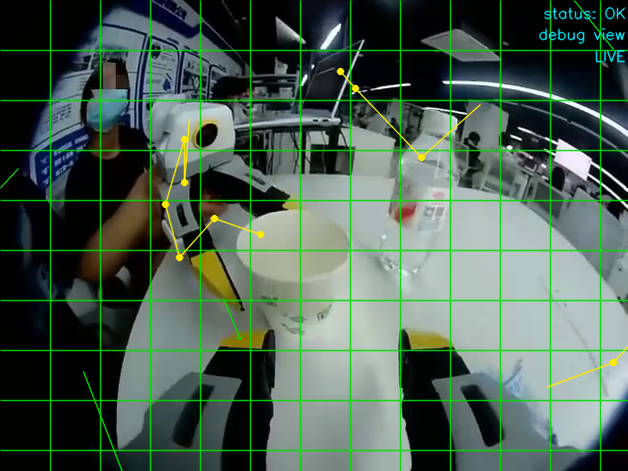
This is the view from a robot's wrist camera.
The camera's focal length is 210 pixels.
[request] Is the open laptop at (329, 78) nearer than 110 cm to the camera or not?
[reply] yes
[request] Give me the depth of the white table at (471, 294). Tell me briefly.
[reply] Close to 21.1 cm.
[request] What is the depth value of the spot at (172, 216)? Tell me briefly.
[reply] The spot at (172, 216) sits about 12.8 cm away.
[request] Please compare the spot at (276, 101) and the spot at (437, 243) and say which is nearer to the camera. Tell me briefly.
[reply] The spot at (437, 243), it seems.
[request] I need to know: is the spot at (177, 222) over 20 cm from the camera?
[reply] no
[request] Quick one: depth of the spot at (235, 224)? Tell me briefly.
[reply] That's 29.0 cm.
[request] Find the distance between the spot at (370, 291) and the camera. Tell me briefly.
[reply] Around 21.0 cm.
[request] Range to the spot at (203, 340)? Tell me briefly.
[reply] I'd estimate 13.8 cm.
